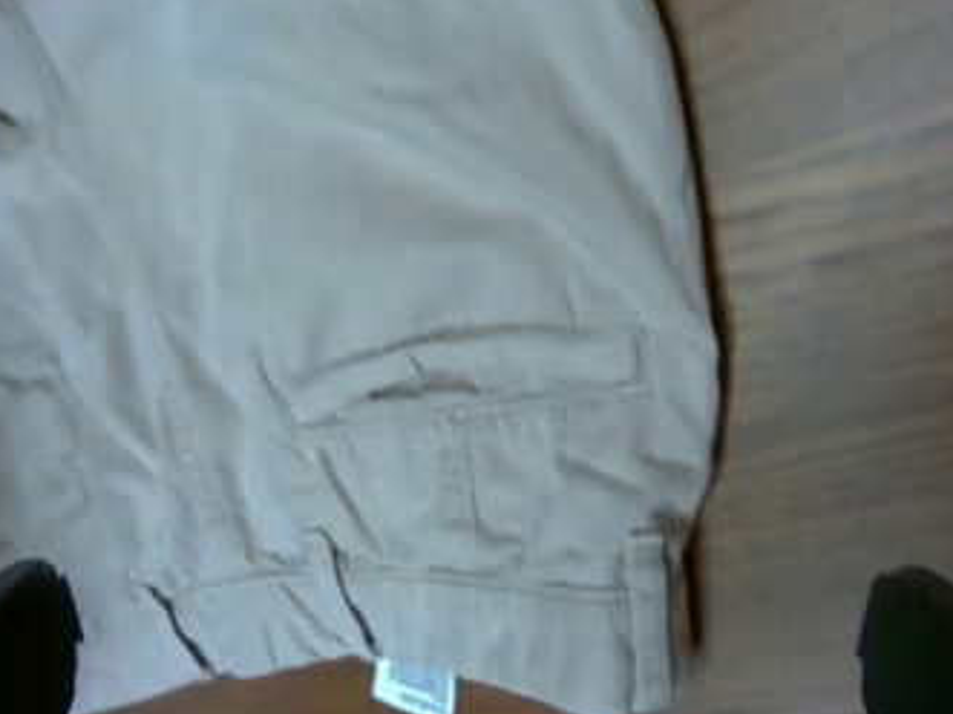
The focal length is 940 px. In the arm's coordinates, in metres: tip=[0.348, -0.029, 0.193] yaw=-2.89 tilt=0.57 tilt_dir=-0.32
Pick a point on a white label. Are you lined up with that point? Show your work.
White label: pixel (413, 689)
Spot straight below the gripper: (802, 311)
Error right in the picture ≈ -0.138 m
Error up in the picture ≈ -0.162 m
Picture right, in the arm's axes = (cos(yaw), sin(yaw)) = (cos(-2.89), sin(-2.89)) = (-0.969, -0.249)
Picture up, in the arm's axes = (-sin(yaw), cos(yaw)) = (0.249, -0.969)
Move = error right * picture right + error up * picture up = -0.138 * (-0.969, -0.249) + (-0.162) * (0.249, -0.969) = (0.093, 0.191) m
Target = tip + move = (0.348, -0.029) + (0.093, 0.191) = (0.441, 0.162) m
Distance to move = sqrt(0.093^2 + 0.191^2) = 0.212 m
Lined up (within 0.02 m)? 0.212 >= 0.02, so no
